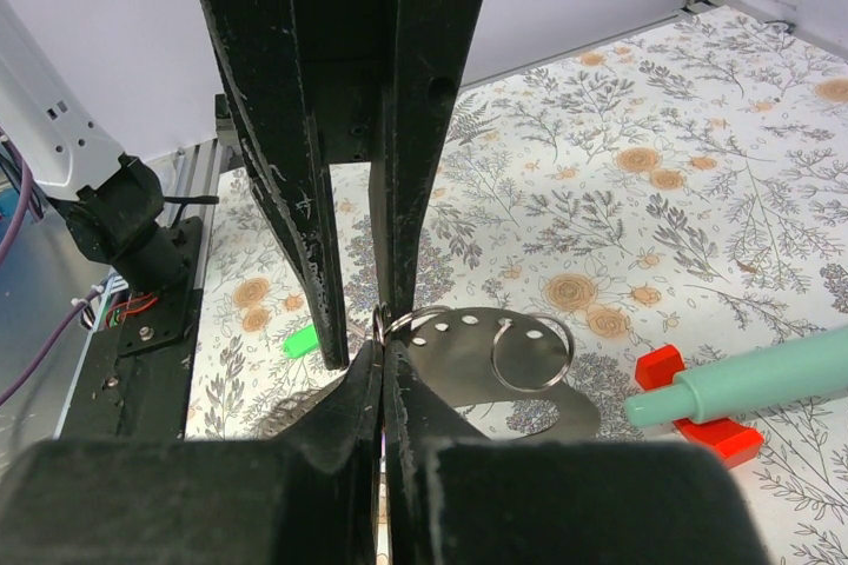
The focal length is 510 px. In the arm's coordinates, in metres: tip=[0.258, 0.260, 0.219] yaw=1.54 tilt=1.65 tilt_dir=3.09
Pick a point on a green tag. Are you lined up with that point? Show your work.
Green tag: at (303, 340)
Spot straight below the gripper: below the picture
Gap right in the picture ≈ -0.131 m
Gap up in the picture ≈ 0.189 m
Picture right, in the arm's axes = (cos(yaw), sin(yaw)) = (cos(1.54), sin(1.54)) = (0.031, 1.000)
Picture up, in the arm's axes = (-sin(yaw), cos(yaw)) = (-1.000, 0.031)
Move = gap right × picture right + gap up × picture up = -0.131 × (0.031, 1.000) + 0.189 × (-1.000, 0.031) = (-0.193, -0.125) m
Goal = tip + move = (0.258, 0.260) + (-0.193, -0.125) = (0.065, 0.135) m
Distance to move = √((-0.193)² + (-0.125)²) = 0.230 m
Lined up (within 0.02 m)? 0.230 ≥ 0.02, so no
